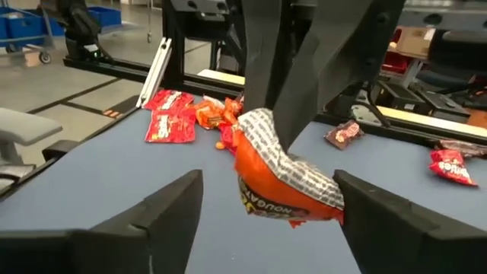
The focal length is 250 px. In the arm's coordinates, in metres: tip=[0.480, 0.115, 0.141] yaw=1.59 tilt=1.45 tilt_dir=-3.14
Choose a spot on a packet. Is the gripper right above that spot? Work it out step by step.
Packet: pixel (281, 181)
Where the gripper would land: (269, 179)
Offset right in the image ≈ 0.001 m
Offset up in the image ≈ -0.021 m
Image right, in the arm's axes = (cos(yaw), sin(yaw)) = (cos(1.59), sin(1.59)) = (-0.019, 1.000)
Image up, in the arm's axes = (-sin(yaw), cos(yaw)) = (-1.000, -0.019)
Move = offset right × image right + offset up × image up = 0.001 × (-0.019, 1.000) + (-0.021) × (-1.000, -0.019) = (0.021, 0.001) m
Target = tip + move = (0.480, 0.115) + (0.021, 0.001) = (0.501, 0.116) m
Distance to move = √(0.021² + 0.001²) = 0.021 m
Lined up (within 0.02 m)? 0.021 ≥ 0.02, so no
